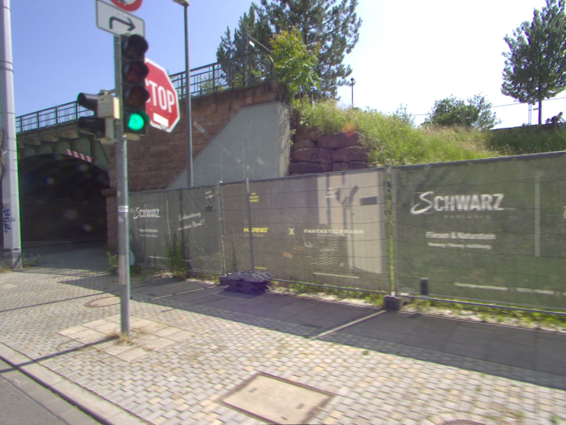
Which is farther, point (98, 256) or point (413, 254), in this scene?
point (98, 256)

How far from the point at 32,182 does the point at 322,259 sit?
29.3m

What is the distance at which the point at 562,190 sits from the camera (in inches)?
147

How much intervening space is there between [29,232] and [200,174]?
21.0m

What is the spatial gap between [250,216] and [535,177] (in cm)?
429

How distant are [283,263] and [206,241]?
2000mm

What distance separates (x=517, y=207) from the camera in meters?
3.99

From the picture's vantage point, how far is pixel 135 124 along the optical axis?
4187mm

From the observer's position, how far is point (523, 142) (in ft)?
58.7

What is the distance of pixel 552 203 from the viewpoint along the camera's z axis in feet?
12.3

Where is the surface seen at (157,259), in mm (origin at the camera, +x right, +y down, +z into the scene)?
(-3009, 1084, 8440)

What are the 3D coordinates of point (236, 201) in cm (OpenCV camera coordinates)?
(-89, -20, 674)

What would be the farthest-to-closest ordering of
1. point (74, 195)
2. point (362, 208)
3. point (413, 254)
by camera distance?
1. point (74, 195)
2. point (362, 208)
3. point (413, 254)

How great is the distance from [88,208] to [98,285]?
1117 inches

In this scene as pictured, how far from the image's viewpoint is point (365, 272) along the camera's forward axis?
5.22 meters

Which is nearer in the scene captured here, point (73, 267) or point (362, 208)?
point (362, 208)

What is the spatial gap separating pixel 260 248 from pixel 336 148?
638cm

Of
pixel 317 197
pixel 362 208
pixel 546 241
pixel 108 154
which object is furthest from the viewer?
pixel 108 154

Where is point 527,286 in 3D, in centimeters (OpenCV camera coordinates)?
(289, 84, 398)

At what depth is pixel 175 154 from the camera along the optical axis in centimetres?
1393

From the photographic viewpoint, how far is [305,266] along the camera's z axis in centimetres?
595

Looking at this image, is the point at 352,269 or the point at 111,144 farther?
the point at 352,269

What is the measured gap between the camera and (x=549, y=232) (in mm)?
3807
